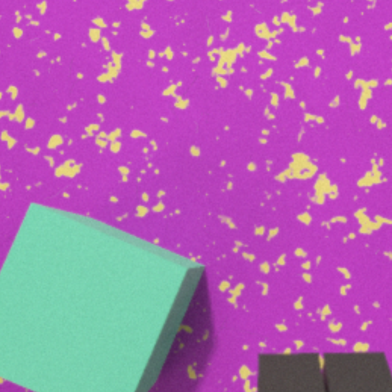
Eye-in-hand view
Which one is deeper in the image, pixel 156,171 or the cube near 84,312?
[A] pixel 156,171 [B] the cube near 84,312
[A] pixel 156,171
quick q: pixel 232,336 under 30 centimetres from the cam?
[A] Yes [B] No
[A] Yes
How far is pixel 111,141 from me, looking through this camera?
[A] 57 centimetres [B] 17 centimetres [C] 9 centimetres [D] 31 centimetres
[B] 17 centimetres
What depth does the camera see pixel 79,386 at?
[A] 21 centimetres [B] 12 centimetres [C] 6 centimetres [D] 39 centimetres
[B] 12 centimetres
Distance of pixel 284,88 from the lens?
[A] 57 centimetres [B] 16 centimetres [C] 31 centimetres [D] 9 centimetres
[B] 16 centimetres
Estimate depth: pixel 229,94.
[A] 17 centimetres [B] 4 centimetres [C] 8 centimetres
[A] 17 centimetres
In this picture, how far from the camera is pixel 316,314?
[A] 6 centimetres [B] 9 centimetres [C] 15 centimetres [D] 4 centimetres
[C] 15 centimetres
